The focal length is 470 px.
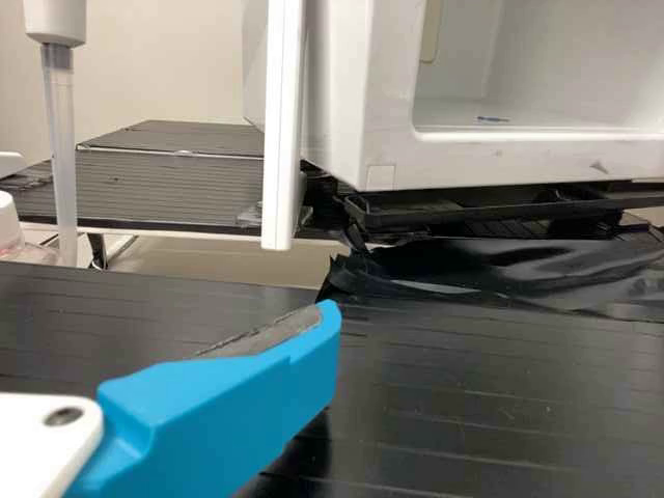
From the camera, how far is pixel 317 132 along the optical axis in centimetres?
27.0

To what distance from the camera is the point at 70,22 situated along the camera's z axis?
0.257m

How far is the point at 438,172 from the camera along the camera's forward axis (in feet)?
0.817

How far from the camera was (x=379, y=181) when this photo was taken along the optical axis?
0.241 metres
